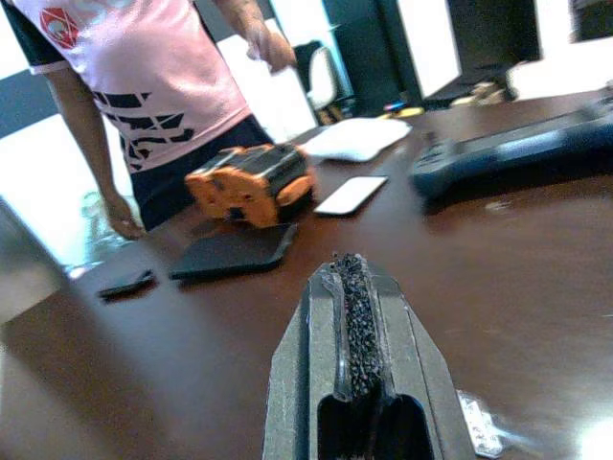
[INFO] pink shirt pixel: (143, 76)
